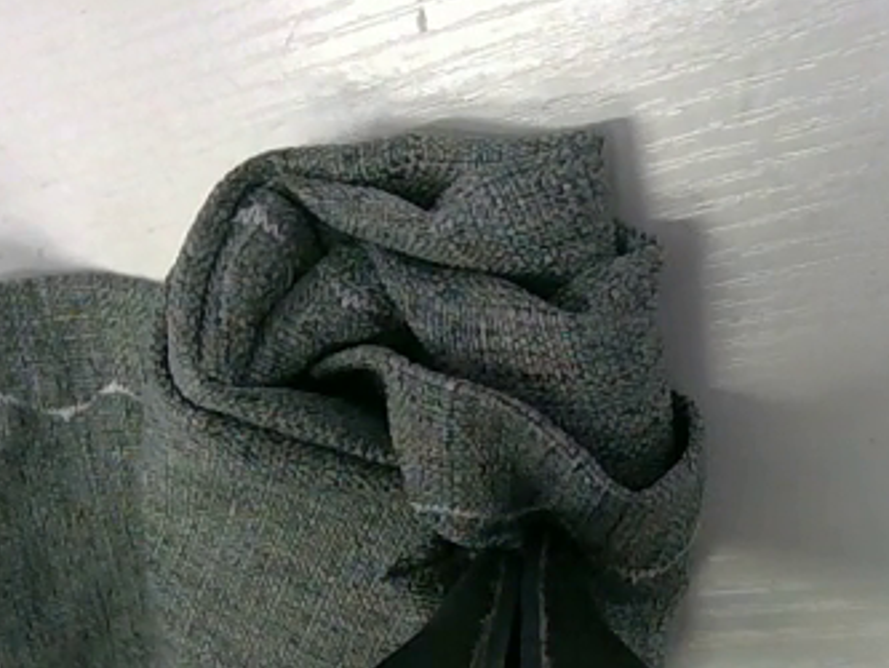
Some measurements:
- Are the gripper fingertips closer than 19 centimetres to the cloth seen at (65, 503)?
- Yes
